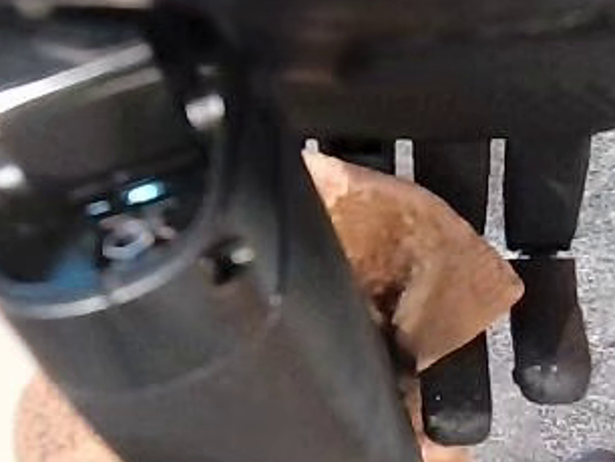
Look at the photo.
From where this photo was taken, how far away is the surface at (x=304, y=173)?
Its depth is about 72 mm.

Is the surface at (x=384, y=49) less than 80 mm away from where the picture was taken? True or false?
true

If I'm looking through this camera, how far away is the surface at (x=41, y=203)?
It's 65 mm away.

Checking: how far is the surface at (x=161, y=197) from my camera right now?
It's 64 mm away.

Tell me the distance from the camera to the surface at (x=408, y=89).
Depth: 61 mm.

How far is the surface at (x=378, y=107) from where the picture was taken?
It's about 67 mm away.

